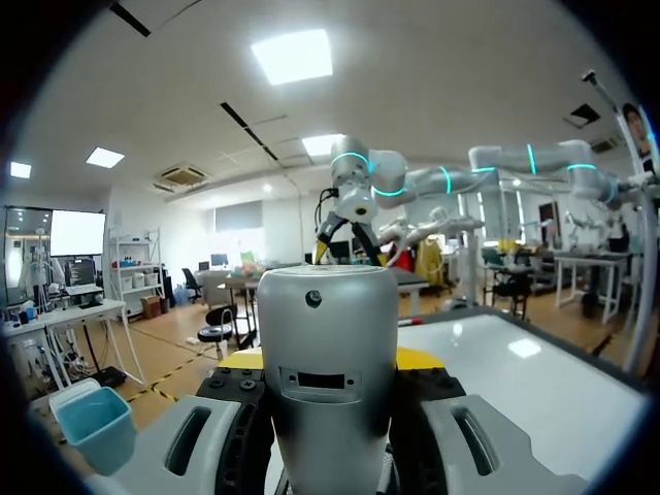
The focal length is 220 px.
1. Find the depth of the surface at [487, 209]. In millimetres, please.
4007mm
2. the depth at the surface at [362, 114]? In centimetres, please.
229.7cm
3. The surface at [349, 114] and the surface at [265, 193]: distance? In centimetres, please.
299.9cm
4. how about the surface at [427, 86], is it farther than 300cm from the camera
no
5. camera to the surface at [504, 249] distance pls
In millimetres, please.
3541mm
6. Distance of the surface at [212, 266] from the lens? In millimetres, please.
4719mm
